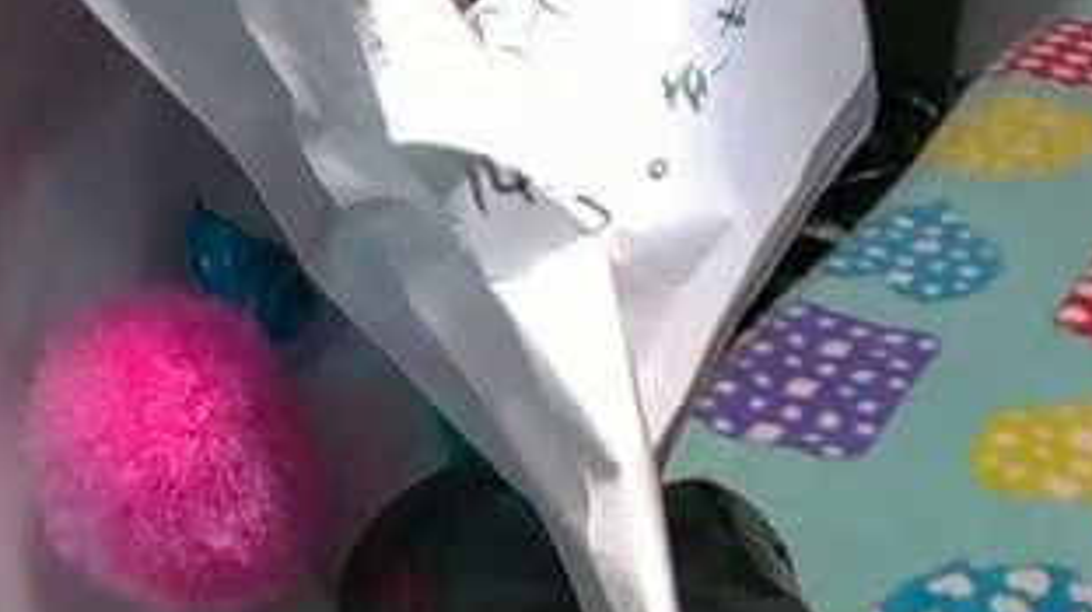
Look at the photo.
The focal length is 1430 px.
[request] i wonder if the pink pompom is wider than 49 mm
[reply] No
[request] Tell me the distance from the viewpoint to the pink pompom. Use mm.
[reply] About 99 mm
